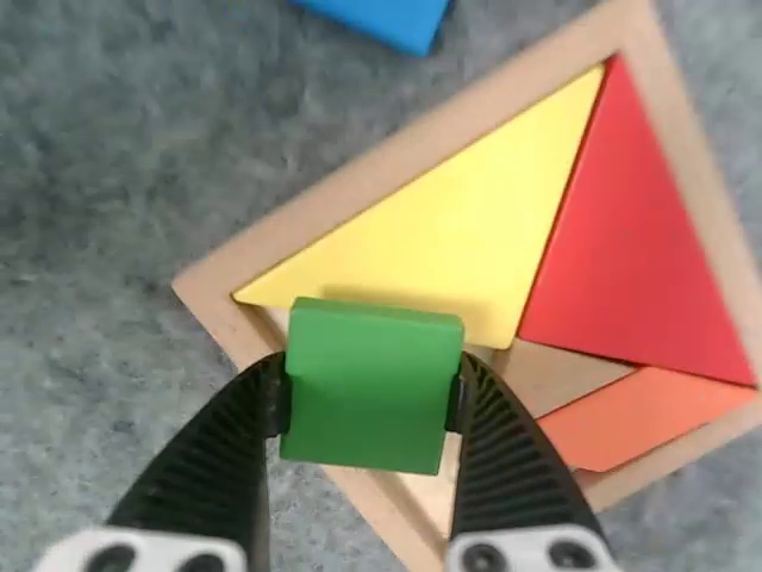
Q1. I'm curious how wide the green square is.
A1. Approximately 3.4 cm

